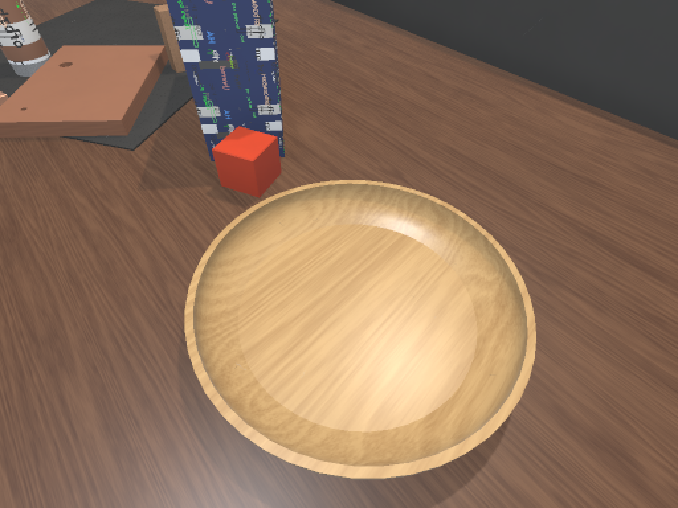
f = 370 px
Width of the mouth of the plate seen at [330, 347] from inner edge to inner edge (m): 0.213 m
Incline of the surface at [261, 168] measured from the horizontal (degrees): 89°
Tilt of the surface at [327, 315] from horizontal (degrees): 0°
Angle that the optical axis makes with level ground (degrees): 49°
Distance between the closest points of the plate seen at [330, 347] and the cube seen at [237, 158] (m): 0.036 m
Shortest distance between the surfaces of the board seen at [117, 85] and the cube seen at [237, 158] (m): 0.140 m
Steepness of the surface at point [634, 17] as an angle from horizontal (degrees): 90°
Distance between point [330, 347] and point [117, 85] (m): 0.416 m
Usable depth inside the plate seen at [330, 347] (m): 0.026 m
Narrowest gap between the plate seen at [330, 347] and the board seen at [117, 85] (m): 0.214 m
